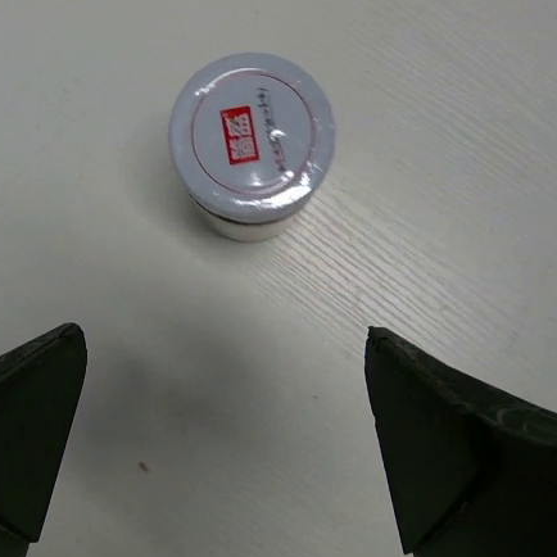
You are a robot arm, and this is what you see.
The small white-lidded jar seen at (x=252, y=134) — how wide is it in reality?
Roughly 2.4 inches
